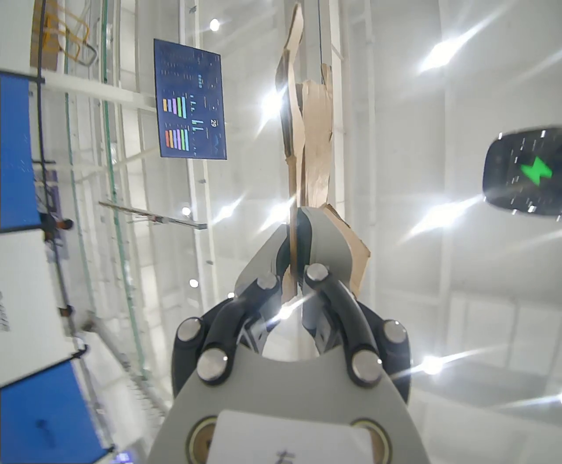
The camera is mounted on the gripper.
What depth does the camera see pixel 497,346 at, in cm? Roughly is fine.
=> About 333 centimetres
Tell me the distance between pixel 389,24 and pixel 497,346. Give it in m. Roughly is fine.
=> About 5.75 metres
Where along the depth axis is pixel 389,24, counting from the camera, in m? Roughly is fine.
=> About 3.30 metres
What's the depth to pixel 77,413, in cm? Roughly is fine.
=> About 236 centimetres
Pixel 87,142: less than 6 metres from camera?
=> Yes
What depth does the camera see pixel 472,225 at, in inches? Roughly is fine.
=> About 129 inches
